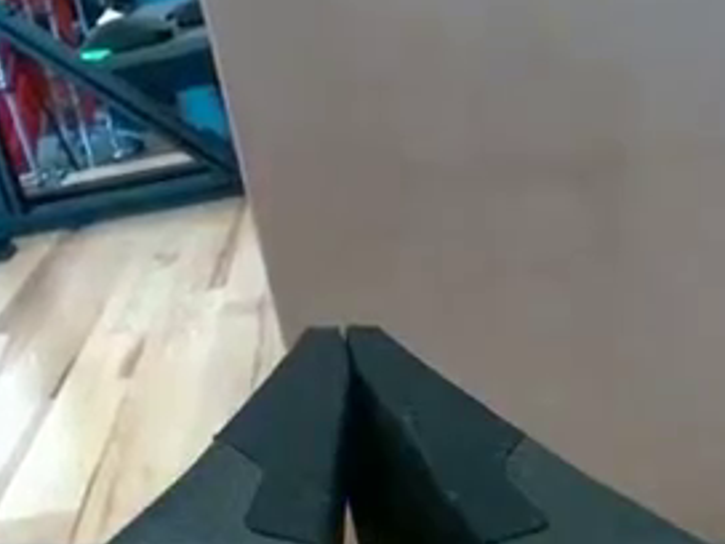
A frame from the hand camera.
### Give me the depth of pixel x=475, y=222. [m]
0.215

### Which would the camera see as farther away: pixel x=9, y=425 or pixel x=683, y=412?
pixel x=9, y=425

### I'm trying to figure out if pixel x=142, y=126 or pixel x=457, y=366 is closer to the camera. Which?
pixel x=457, y=366

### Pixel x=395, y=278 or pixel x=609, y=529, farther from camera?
pixel x=395, y=278

